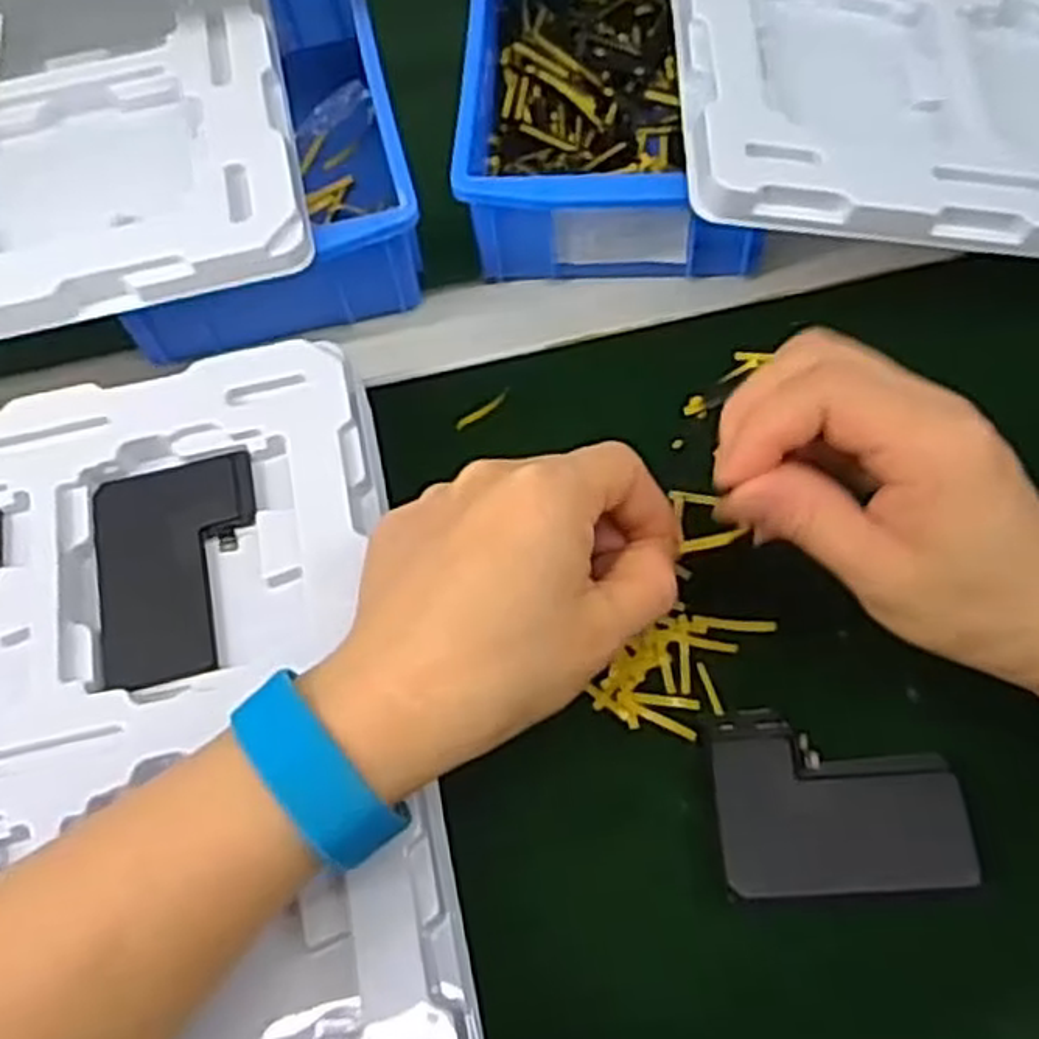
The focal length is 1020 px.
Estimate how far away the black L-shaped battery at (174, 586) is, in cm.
35.8
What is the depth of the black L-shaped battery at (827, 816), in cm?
33.9
